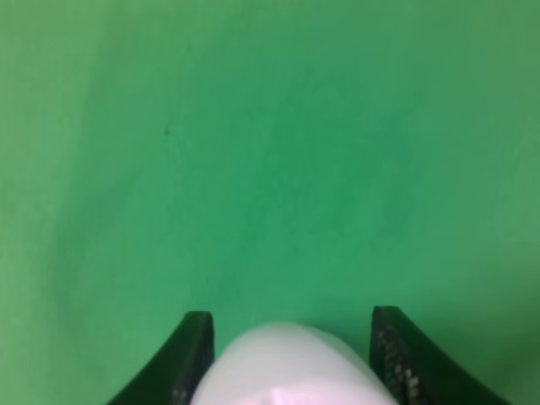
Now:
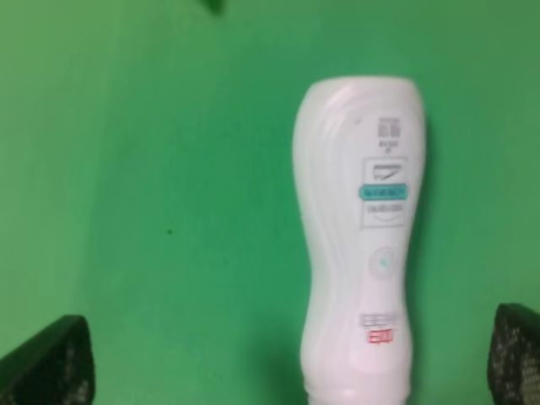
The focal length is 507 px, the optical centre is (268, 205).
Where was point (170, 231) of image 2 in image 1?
[168, 134]
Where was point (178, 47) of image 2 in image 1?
out of view
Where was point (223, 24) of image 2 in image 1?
out of view
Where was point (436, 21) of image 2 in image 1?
out of view
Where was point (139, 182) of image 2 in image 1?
[138, 77]
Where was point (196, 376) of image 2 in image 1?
[187, 287]
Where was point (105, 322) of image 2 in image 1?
[94, 225]
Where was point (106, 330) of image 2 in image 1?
[95, 233]
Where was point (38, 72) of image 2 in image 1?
out of view
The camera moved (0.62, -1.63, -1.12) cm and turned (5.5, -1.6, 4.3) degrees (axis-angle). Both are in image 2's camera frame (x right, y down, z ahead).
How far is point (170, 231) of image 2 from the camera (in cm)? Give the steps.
Same point in image 1: (168, 134)
Lens distortion: small
Corrected for the turn = (168, 134) rotated by (-5.5, 1.6, -4.3) degrees = (180, 190)
Parallax in y = 190 − 231 = -41 px
Pixels from centre = 190 − 205 = -15 px
Depth = (focal length × move down − pixels from centre × move ahead) ÷ parallax = (507 × (-1.63) − (-15) × (-1.12)) ÷ (-41) = (-826.41 − 16.8) ÷ (-41) = -843.21 ÷ (-41) = 20.6 cm
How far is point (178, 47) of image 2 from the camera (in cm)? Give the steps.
Same point in image 1: out of view, so can't triangulate
Estimated depth ≈ 20.2 cm
